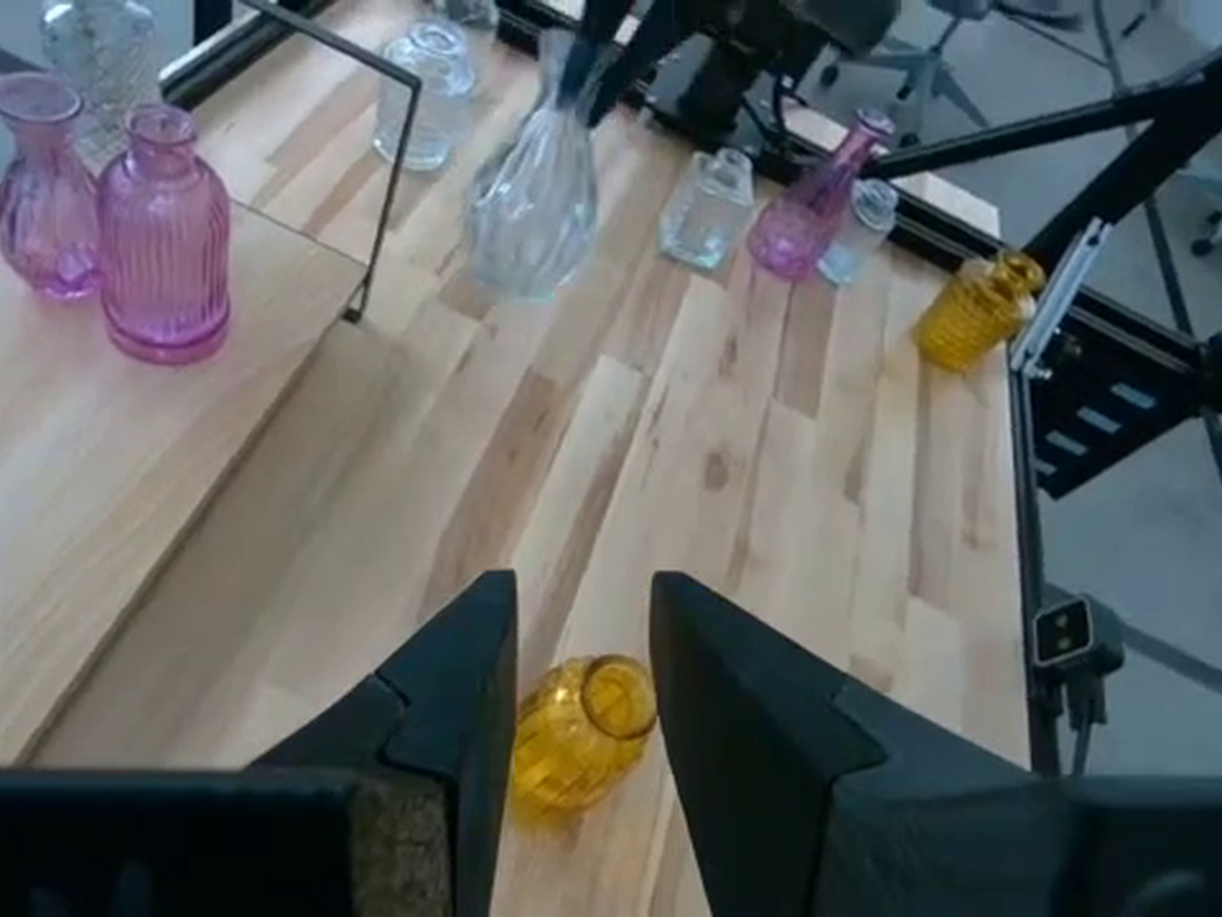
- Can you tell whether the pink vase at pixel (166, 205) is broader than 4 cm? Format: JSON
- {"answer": true}
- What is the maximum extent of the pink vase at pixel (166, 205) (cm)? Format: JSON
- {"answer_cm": 12.8}
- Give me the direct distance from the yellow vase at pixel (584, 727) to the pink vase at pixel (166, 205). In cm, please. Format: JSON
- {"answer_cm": 29.8}
